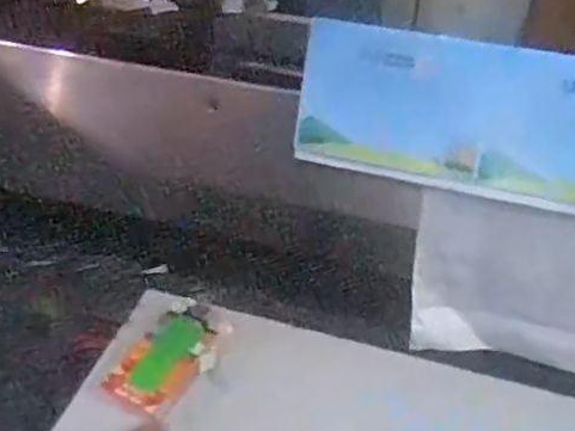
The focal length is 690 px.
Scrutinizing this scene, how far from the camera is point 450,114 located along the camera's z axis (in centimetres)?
54.4

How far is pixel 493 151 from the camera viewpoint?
0.542 metres

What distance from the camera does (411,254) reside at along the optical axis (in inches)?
23.69

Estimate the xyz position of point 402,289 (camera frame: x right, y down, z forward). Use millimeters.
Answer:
(103, 67, 611)

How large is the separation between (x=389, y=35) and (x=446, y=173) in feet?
0.393

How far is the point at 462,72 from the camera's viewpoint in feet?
1.762

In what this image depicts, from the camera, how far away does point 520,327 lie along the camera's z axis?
0.603 meters

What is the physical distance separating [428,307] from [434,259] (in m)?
0.046

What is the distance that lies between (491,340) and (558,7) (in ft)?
2.086

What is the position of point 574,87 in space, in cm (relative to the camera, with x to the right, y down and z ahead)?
(21.8, -9.8, 51.1)

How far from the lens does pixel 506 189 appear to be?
1.778 feet

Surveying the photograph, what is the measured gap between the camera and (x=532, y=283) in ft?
1.902

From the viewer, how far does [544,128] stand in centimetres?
52.5

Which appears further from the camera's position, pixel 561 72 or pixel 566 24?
pixel 566 24

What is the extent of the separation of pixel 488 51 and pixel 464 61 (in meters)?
0.019

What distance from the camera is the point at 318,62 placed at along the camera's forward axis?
567mm

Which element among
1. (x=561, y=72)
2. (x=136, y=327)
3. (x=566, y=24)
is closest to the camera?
(x=561, y=72)

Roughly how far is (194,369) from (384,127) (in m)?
0.248

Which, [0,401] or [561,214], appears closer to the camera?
[561,214]

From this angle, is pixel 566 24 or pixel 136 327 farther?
pixel 566 24

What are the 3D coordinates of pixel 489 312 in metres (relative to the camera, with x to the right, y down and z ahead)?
(0.182, 0.087, 0.605)

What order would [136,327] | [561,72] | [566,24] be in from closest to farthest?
[561,72] → [136,327] → [566,24]

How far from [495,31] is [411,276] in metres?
0.639
